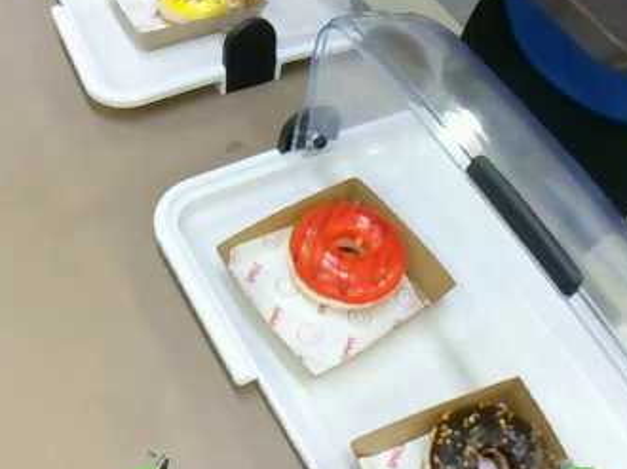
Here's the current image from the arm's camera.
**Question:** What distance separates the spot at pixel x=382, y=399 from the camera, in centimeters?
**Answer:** 49.2 centimeters.

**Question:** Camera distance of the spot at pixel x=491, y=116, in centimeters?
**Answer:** 42.7 centimeters.

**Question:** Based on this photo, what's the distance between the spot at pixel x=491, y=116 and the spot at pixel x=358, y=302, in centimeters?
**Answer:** 17.1 centimeters.

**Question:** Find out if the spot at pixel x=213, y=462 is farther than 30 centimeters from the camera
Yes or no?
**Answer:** Yes.

